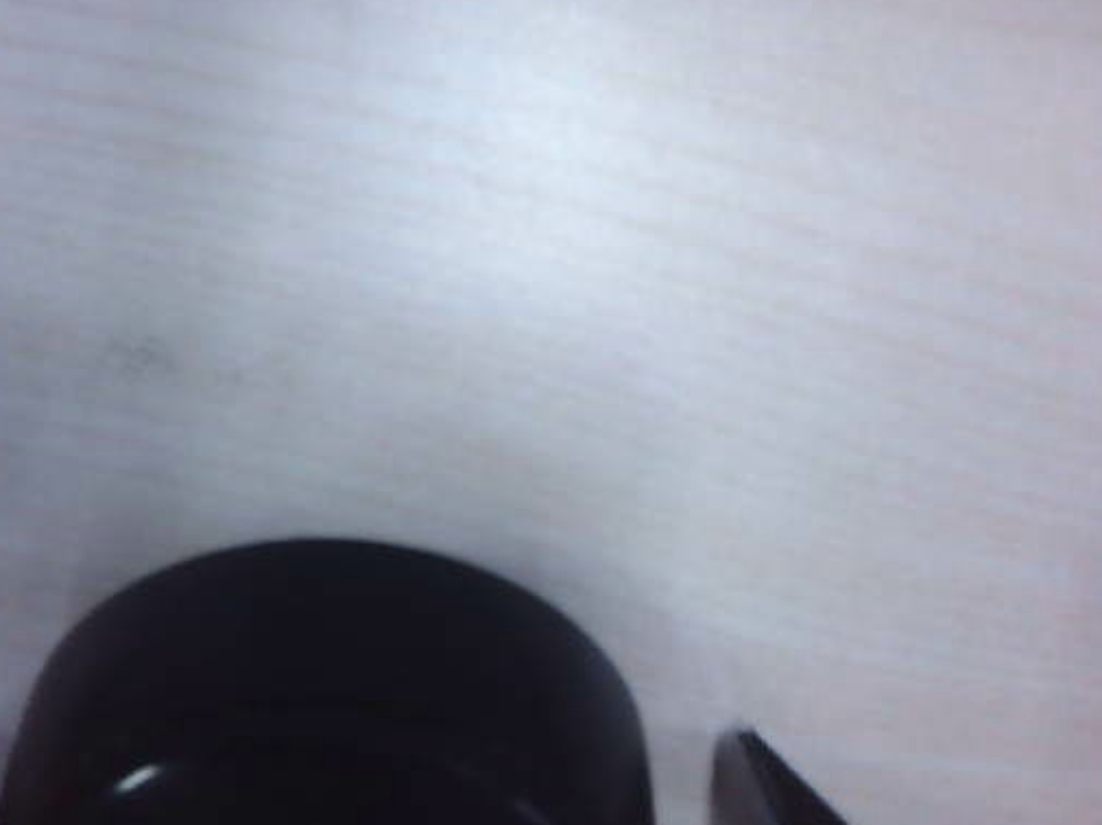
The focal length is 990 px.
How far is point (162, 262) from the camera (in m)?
0.10
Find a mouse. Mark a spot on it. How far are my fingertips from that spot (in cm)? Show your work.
Where the fingertips would meet: pixel (347, 752), depth ≈ 9.6 cm
Mouse: pixel (315, 721), depth ≈ 7.3 cm
Forward = object depth − fingertip depth = 7.3 − 9.6 = -2.3 cm
Right of the fingertips ≈ 0.0 cm
Down from the fingertips ≈ -1.1 cm
Total distance = √(forward² + right² + down²) = √((-2.3)² + 0.0² + (-1.1)²) = 2.5 cm
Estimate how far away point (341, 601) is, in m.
0.09
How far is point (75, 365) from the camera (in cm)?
10.2
